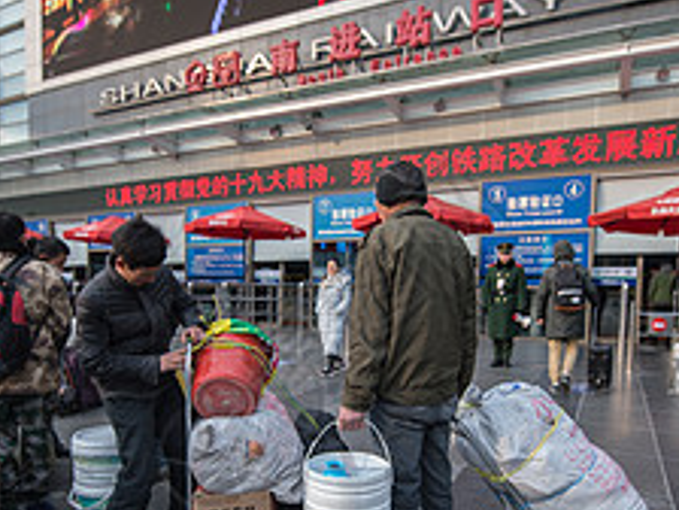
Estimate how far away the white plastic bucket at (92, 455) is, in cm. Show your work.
Opposite edges: (92, 426), (92, 496)
True size: about 36.0 cm
Size in the image = 496 - 426 = 70 px
Focal length: about 560 px
Depth = focal length * true size / size in the image = 560 * 36.0 / 70 = 288.0 cm
